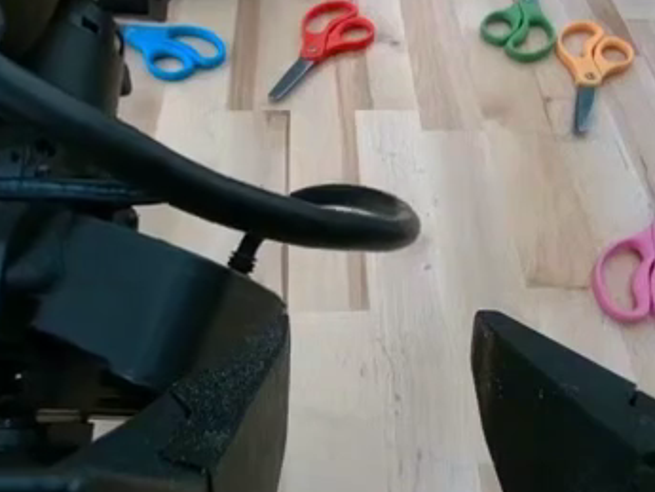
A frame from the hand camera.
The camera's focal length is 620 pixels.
What is the depth separation between the spot at (38, 73) and the spot at (194, 75), the farther of the two? Answer in inches. 10.6 inches
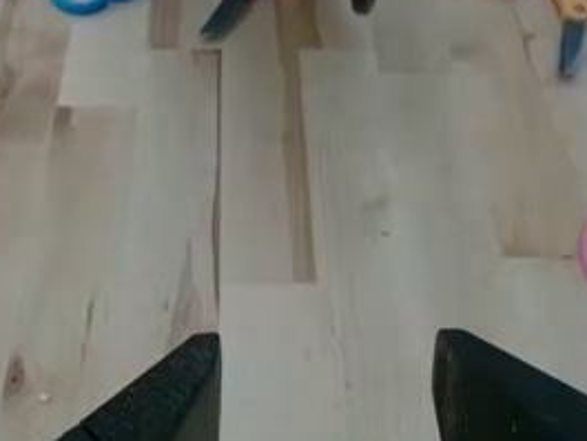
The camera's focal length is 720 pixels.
What is the depth separation between the spot at (497, 424) and the spot at (52, 324), the farther of the two? Answer in inches. 8.7 inches
